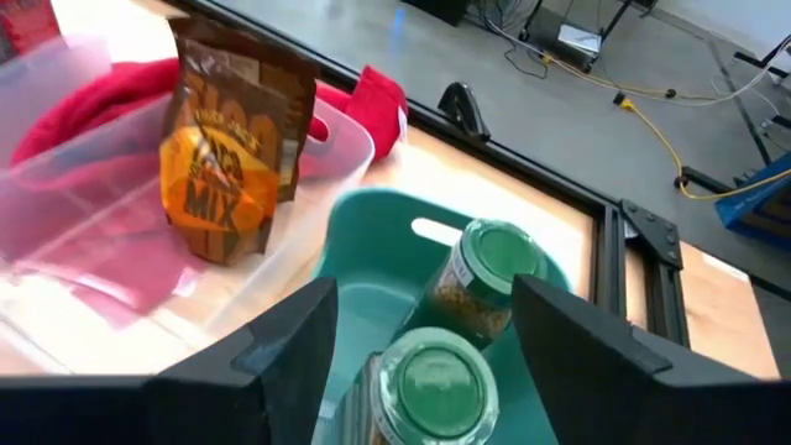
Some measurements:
Input: How far is the teal bin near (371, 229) beyond where the jaws currently end, along the gripper axis? Use a full sentence.
Output: Only counting the approach direction, the teal bin is forward of the fingertip plane by 137 mm.
Input: Does the orange packet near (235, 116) appear on the right-hand side relative to the gripper? True or false?
Output: False.
Input: Exercise: find the lateral displacement from the fingertips to the teal bin. Use a full sentence.
Output: The TCP must translate sideways to align with the teal bin, by 24 mm left.
Input: What forward advance puts the fingertips level with the orange packet? Use a full sentence.
Output: The along-axis distance from the fingertips to the orange packet works out to 110 mm.
Input: Determine the vertical component, in the gripper camera image, of the orange packet's offset from the gripper's pointing line. Use a full sentence.
Output: Aligning the fingers with the orange packet, as seen in the wrist camera, takes a vertical move of 35 mm up.
